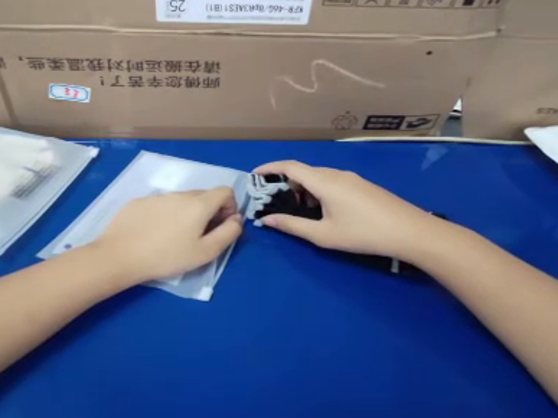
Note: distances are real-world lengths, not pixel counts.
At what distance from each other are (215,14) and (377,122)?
26.3 cm

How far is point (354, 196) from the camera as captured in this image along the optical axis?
0.361m

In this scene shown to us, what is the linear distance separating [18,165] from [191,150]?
21.6 centimetres

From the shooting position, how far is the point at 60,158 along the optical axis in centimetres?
44.7

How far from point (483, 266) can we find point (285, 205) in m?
0.155

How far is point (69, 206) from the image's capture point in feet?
1.347

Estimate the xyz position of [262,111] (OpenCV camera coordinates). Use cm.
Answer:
(-2.0, -15.0, 52.3)

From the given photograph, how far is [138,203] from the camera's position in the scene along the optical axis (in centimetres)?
36.1

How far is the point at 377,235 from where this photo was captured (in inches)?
14.04

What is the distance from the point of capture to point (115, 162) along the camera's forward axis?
476 mm

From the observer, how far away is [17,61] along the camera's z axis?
41.7 cm

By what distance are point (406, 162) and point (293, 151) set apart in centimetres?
14.7

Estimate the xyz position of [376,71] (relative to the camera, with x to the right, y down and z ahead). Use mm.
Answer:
(103, -196, 487)

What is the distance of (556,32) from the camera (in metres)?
0.491

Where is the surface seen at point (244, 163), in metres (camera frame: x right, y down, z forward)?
(-0.047, -0.080, 0.591)

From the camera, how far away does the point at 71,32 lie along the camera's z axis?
0.397 metres

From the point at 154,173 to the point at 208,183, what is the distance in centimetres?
5.8

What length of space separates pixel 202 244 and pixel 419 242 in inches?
6.14
